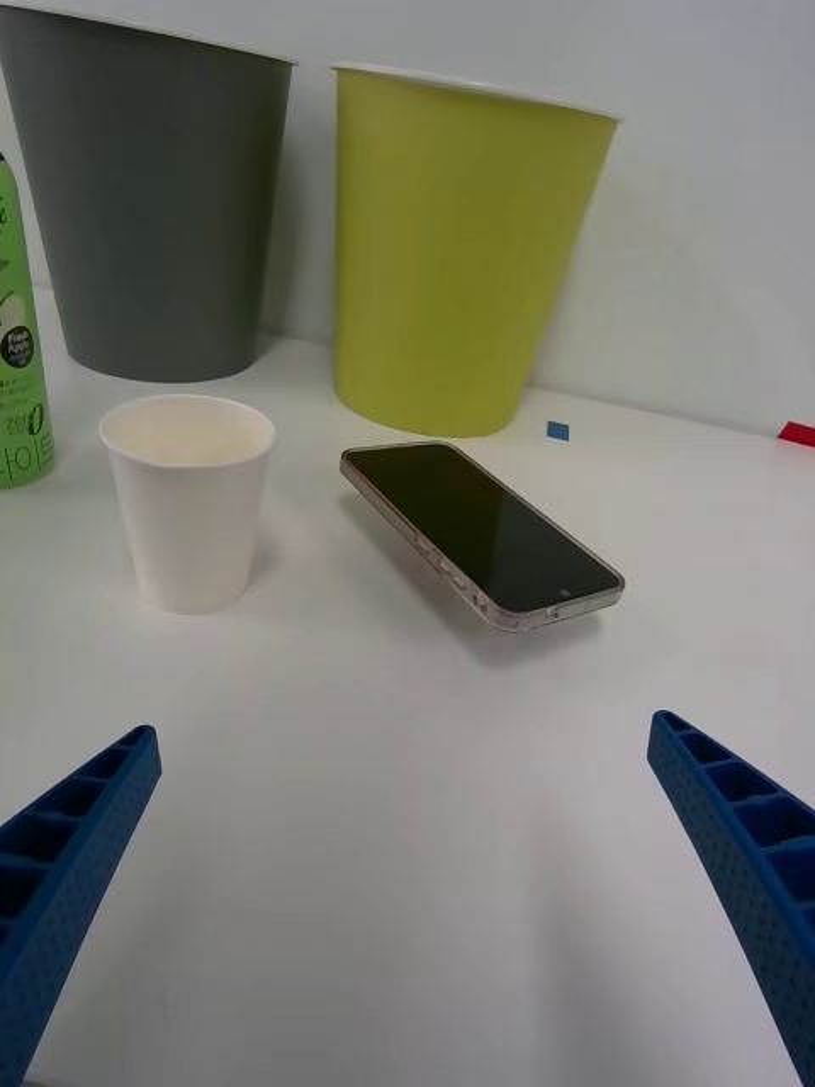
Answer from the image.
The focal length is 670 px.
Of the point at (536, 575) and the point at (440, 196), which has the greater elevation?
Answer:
The point at (440, 196) is higher.
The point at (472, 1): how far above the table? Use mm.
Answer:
It's 290 millimetres up.
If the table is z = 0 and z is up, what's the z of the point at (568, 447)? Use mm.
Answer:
Its height is 0 millimetres.
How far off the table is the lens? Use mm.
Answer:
It's 208 millimetres up.
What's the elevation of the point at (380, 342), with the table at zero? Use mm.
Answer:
Its height is 63 millimetres.
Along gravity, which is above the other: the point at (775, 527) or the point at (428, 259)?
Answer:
It's the point at (428, 259).
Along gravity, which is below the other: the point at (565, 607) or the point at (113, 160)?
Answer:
It's the point at (565, 607).
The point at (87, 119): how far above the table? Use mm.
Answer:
Its height is 175 millimetres.
